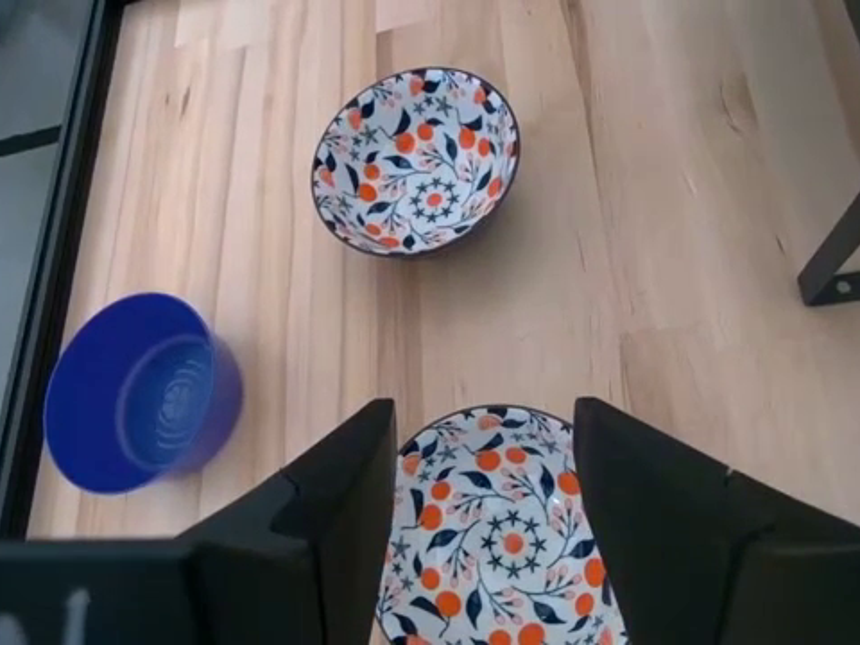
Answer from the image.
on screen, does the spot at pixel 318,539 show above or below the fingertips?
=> below
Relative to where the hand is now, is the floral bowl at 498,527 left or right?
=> right
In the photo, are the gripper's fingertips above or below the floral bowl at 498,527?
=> above
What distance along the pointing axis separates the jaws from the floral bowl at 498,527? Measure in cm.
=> 14.1cm
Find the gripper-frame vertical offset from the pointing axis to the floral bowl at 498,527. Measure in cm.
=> down by 13.7cm
